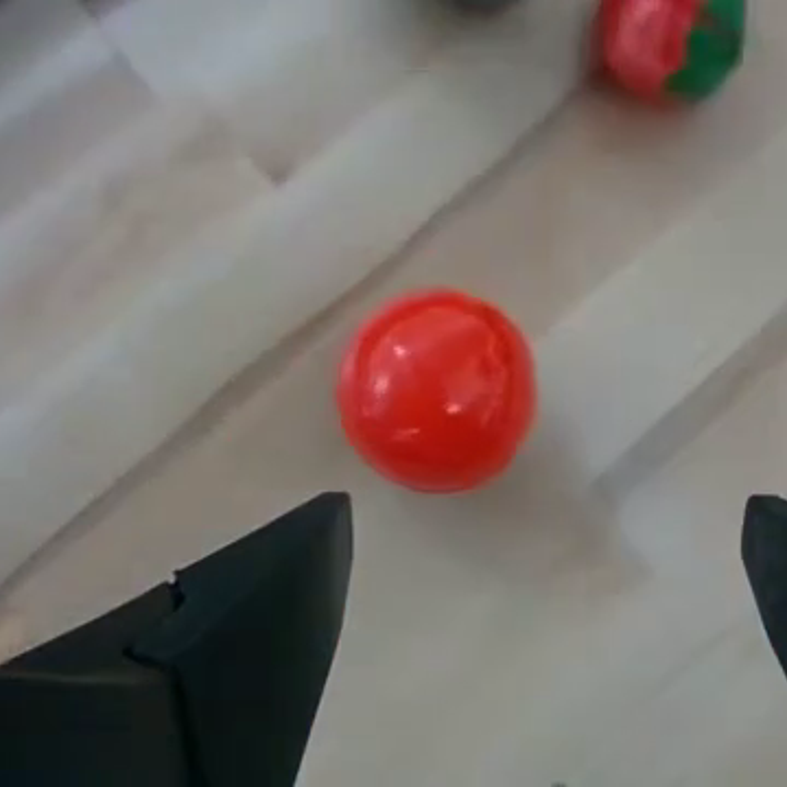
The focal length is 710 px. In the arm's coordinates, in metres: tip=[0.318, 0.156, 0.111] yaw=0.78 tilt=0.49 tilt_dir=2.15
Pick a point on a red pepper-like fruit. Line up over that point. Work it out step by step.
Red pepper-like fruit: pixel (667, 40)
Where the gripper would land: (483, 510)
Gap right in the picture ~ 0.047 m
Gap up in the picture ~ 0.128 m
Picture right, in the arm's axes = (cos(yaw), sin(yaw)) = (cos(0.78), sin(0.78)) = (0.711, 0.703)
Picture up, in the arm's axes = (-sin(yaw), cos(yaw)) = (-0.703, 0.711)
Move = gap right * picture right + gap up * picture up = 0.047 * (0.711, 0.703) + 0.128 * (-0.703, 0.711) = (-0.057, 0.124) m
Goal = tip + move = (0.318, 0.156) + (-0.057, 0.124) = (0.261, 0.280) m
Length of the move = sqrt((-0.057)**2 + 0.124**2) = 0.136 m
Already lined up (within 0.02 m)? 0.136 >= 0.02, so no
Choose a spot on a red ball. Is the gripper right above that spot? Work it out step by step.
Red ball: pixel (433, 392)
Where the gripper would land: (483, 510)
Gap right in the picture ~ -0.016 m
Gap up in the picture ~ 0.029 m
Picture right, in the arm's axes = (cos(yaw), sin(yaw)) = (cos(0.78), sin(0.78)) = (0.711, 0.703)
Picture up, in the arm's axes = (-sin(yaw), cos(yaw)) = (-0.703, 0.711)
Move = gap right * picture right + gap up * picture up = -0.016 * (0.711, 0.703) + 0.029 * (-0.703, 0.711) = (-0.032, 0.009) m
Goal = tip + move = (0.318, 0.156) + (-0.032, 0.009) = (0.286, 0.165) m
Length of the move = sqrt((-0.032)**2 + 0.009**2) = 0.033 m
Lined up (within 0.02 m)? 0.033 >= 0.02, so no
